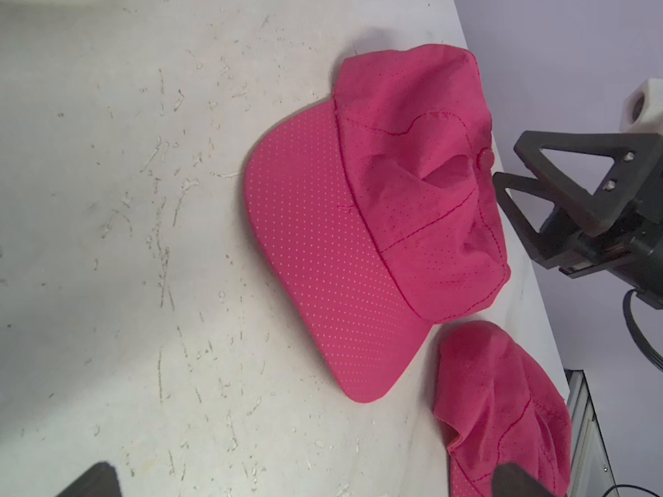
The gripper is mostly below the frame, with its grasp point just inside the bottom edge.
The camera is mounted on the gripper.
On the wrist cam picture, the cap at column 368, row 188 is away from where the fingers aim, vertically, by 24 mm up.
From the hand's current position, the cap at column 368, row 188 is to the right.
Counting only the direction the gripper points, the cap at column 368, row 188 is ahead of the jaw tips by 172 mm.
